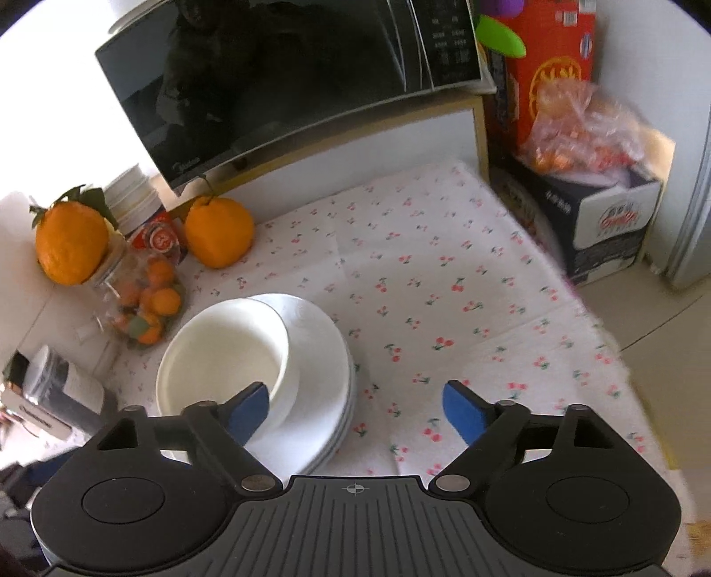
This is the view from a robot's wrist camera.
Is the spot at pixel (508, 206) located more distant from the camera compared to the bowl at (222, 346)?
yes
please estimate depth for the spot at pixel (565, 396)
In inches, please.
about 8.2 in
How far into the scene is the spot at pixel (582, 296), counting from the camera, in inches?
about 22.9 in
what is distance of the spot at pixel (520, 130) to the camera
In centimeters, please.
about 52.3 cm
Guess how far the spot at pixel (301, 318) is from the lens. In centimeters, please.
about 27.1 cm
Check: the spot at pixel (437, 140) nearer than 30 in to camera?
yes
